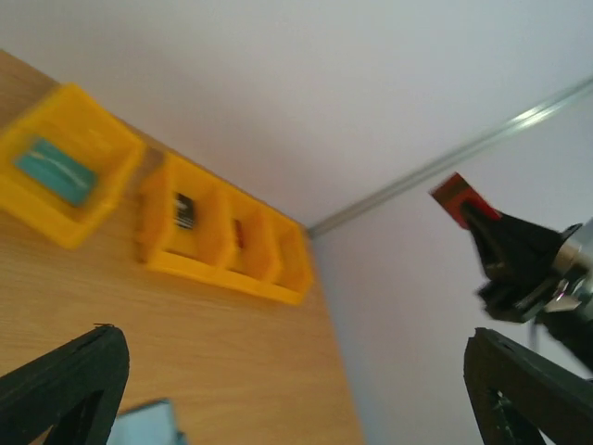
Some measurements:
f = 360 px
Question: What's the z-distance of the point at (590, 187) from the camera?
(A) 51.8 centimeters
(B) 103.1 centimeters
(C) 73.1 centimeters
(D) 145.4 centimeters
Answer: (C) 73.1 centimeters

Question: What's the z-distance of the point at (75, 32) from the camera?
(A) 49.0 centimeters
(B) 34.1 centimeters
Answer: (A) 49.0 centimeters

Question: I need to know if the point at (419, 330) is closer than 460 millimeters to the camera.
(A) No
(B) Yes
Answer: (A) No

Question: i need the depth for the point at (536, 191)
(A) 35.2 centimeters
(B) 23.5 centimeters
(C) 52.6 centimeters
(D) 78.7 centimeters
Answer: (D) 78.7 centimeters

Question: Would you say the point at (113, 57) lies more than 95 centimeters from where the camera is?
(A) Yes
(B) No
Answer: (B) No

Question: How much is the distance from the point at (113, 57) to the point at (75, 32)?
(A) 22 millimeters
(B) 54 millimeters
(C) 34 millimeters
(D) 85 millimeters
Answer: (B) 54 millimeters

